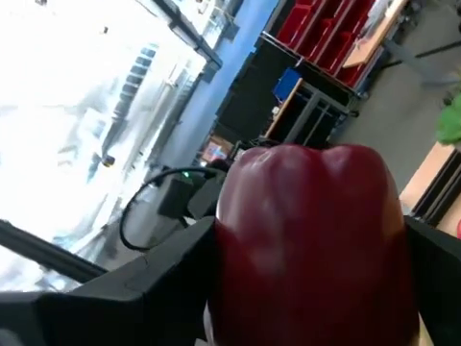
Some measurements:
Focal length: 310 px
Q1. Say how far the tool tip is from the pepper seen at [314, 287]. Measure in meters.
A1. 0.033

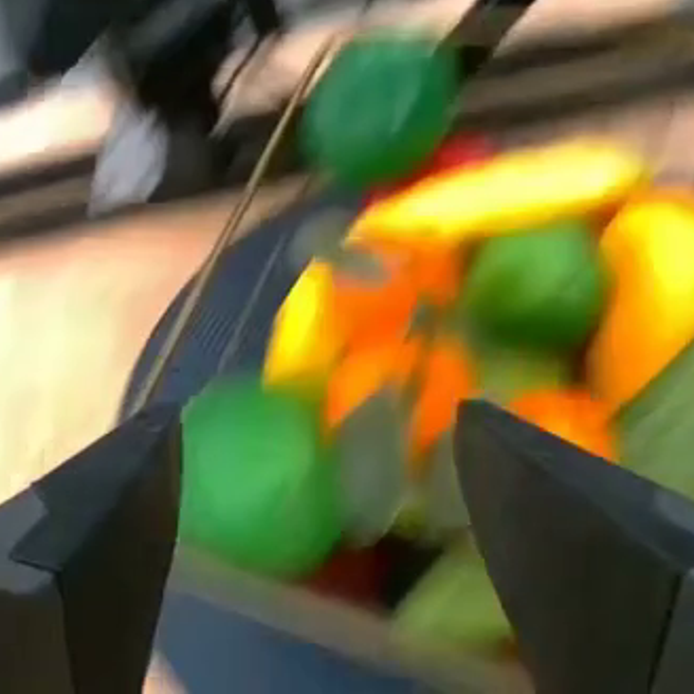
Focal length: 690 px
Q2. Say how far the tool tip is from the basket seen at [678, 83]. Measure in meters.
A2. 0.422

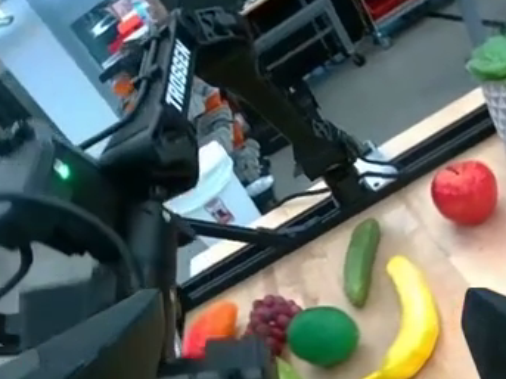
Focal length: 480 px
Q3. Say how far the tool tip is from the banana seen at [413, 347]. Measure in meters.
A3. 0.416

